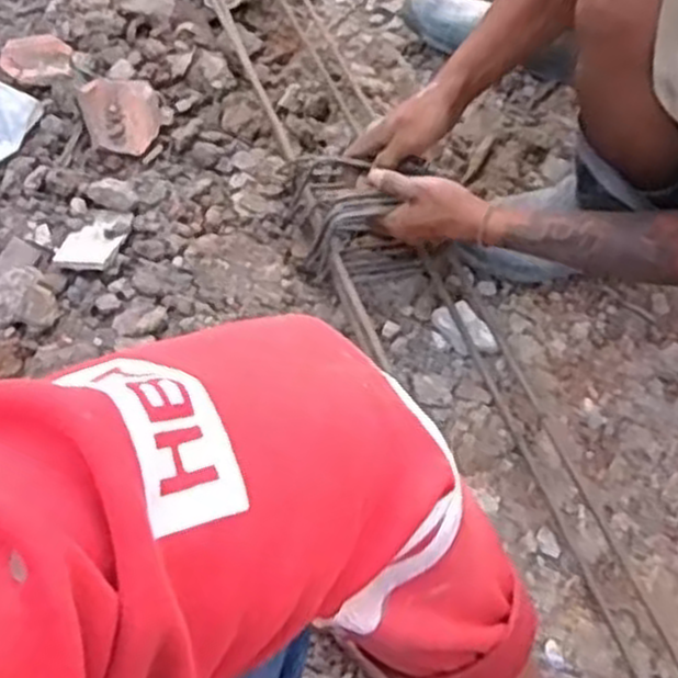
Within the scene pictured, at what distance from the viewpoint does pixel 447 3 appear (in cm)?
116.3

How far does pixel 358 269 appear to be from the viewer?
0.953 metres

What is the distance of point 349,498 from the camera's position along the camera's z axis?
279 mm

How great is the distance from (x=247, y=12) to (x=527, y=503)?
754mm

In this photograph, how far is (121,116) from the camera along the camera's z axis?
1.031m

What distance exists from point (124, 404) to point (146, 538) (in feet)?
0.117

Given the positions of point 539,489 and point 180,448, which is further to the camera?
point 539,489

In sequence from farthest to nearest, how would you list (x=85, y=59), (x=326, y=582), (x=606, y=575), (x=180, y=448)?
(x=85, y=59)
(x=606, y=575)
(x=326, y=582)
(x=180, y=448)

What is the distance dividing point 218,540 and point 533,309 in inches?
30.26

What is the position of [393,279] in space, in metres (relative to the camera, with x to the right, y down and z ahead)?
(0.056, -0.065, 0.951)

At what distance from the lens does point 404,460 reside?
30.0cm

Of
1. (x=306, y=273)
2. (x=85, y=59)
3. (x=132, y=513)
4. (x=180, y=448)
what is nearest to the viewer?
(x=132, y=513)

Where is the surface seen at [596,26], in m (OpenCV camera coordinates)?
(0.197, -0.243, 0.697)

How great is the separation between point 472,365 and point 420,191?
7.48 inches

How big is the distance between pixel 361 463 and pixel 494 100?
96.9 centimetres

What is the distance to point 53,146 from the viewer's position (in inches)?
39.67

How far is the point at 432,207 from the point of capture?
0.838 metres

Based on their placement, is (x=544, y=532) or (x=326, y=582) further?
(x=544, y=532)

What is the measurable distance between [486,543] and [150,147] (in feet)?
2.565

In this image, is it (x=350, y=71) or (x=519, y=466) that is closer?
(x=519, y=466)

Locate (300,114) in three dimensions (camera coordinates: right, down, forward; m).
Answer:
(-0.050, -0.279, 1.078)

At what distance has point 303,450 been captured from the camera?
0.874 feet

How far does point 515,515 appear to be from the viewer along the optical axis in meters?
0.824
